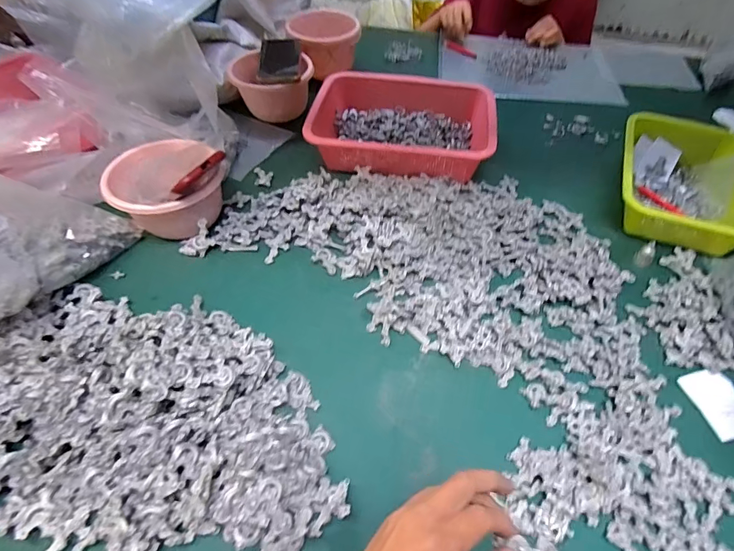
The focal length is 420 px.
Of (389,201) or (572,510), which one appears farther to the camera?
(389,201)

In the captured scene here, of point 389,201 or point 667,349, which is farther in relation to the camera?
point 389,201

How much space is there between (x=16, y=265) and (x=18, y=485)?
243mm

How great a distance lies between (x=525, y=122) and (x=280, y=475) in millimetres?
765

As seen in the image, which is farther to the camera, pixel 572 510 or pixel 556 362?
pixel 556 362

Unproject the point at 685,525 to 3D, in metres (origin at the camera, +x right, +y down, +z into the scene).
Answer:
(0.295, 0.231, 0.362)

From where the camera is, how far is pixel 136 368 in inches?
16.76

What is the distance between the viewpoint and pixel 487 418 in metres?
0.443

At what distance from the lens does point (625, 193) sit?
57.5 centimetres

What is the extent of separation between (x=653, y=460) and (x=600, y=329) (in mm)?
156

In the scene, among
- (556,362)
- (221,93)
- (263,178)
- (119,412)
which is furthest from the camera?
(221,93)

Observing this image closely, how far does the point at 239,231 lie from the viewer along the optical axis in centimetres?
62.6

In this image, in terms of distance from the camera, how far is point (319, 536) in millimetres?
380

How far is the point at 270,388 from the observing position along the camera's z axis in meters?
0.462

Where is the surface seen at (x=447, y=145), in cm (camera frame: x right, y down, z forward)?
(14.6, -23.2, 73.8)

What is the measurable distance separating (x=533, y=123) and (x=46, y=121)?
811 mm

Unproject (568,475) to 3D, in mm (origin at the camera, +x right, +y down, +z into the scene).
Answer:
(191, 189, 381)

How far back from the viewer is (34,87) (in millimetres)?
648

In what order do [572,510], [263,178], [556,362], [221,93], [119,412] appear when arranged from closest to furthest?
[572,510], [119,412], [556,362], [263,178], [221,93]

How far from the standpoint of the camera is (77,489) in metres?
0.408

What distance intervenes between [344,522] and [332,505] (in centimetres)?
2.0

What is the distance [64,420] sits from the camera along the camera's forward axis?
41.3cm

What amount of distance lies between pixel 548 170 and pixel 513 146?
0.295 ft
